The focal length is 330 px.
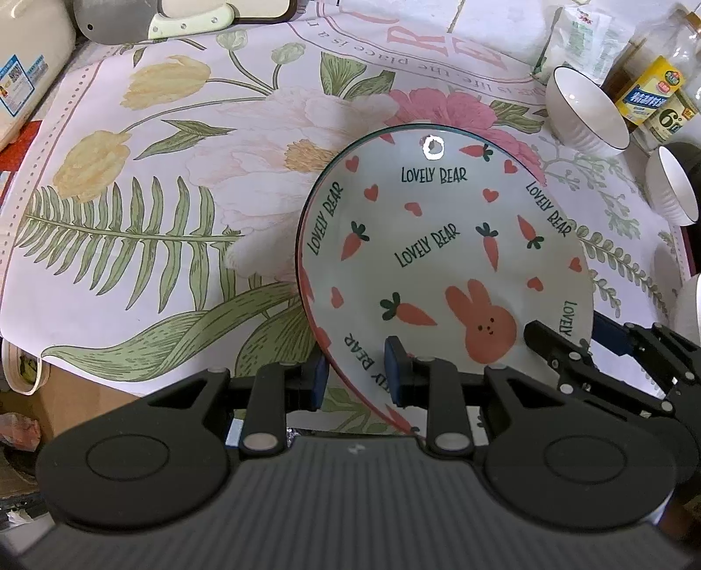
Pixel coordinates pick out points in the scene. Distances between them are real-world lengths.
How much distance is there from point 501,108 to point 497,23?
0.151 meters

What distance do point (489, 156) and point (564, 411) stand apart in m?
0.188

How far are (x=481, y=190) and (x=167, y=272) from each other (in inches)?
9.00

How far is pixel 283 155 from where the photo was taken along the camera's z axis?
243 mm

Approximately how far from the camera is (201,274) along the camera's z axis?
0.209m

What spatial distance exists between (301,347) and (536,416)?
0.530ft

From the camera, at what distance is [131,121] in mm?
235

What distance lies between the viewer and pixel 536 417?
6.3 centimetres

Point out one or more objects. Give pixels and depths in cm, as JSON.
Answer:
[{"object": "floral cloth", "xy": [175, 219], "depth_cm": 21.7}, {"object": "teal-rimmed plate", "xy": [394, 129], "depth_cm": 18.9}]

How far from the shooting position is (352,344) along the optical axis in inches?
5.99

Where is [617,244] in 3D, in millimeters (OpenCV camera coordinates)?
(293, -29, 276)

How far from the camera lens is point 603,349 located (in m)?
0.235

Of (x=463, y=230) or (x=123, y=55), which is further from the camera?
(x=123, y=55)

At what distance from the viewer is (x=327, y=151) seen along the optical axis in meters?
0.250

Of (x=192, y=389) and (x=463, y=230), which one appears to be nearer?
(x=192, y=389)

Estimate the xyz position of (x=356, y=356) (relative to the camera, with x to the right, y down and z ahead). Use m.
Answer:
(0.002, 0.039, 0.147)

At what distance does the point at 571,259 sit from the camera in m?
0.192

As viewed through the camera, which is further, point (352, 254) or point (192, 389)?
point (352, 254)
